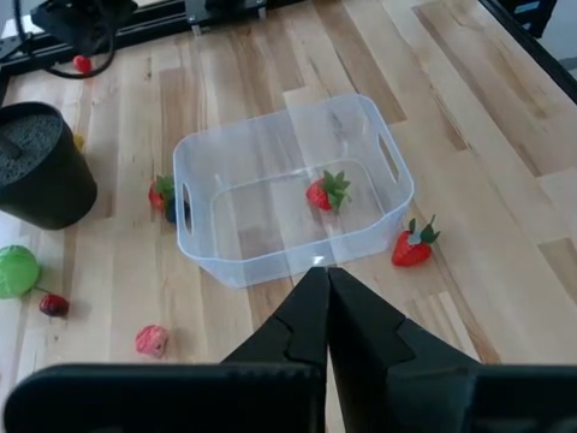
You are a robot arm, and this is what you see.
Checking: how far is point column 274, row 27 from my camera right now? 586 millimetres
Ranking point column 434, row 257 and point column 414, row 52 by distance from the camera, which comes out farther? point column 414, row 52
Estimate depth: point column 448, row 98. 456 millimetres
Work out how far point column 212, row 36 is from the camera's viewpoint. 598 millimetres
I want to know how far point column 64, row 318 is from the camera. 375 millimetres
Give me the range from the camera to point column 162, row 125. 503 millimetres
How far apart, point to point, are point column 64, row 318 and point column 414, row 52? 512 millimetres
